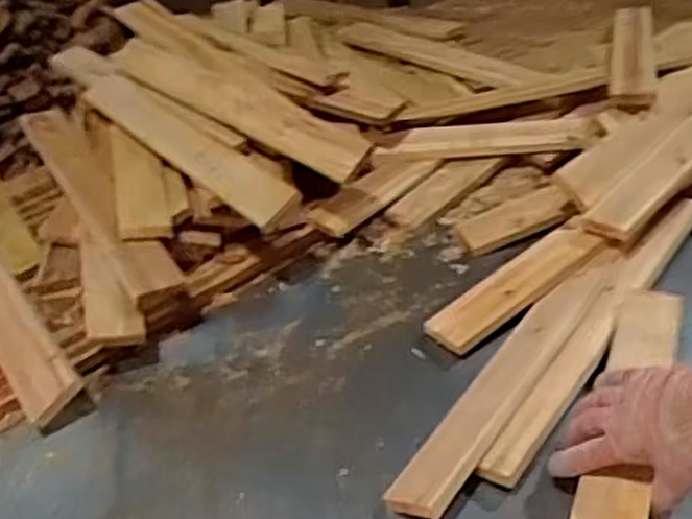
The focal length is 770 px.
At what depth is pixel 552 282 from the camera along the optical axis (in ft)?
2.741

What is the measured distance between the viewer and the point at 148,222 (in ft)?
3.029

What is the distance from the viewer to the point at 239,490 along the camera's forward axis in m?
0.724

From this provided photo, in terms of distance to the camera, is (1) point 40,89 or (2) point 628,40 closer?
(2) point 628,40

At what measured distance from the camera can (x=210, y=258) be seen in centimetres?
97.2

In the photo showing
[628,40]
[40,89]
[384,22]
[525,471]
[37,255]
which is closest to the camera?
[525,471]

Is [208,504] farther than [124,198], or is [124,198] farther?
[124,198]

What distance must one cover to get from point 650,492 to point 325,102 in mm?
674

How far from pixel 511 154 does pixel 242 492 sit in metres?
0.575

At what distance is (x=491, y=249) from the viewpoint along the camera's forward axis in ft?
3.054

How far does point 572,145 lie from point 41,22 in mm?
1649

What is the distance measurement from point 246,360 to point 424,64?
663 mm

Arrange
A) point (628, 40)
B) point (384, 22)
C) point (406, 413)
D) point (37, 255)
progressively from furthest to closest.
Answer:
point (384, 22) > point (628, 40) > point (37, 255) > point (406, 413)

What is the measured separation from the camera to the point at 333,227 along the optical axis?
994 millimetres

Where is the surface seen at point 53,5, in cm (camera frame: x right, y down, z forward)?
(-78.4, -68.2, 213.1)

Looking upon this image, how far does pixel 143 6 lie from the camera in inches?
52.93

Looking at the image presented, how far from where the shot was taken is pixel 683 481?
1.927 ft

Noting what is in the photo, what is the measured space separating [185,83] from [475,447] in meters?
0.701

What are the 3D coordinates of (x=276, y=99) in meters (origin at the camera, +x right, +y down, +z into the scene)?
(-0.093, -0.214, 1.046)

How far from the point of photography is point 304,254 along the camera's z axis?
1.007 m

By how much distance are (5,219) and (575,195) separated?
2.484 feet

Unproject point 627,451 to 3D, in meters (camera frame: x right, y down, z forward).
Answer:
(0.227, 0.155, 0.611)
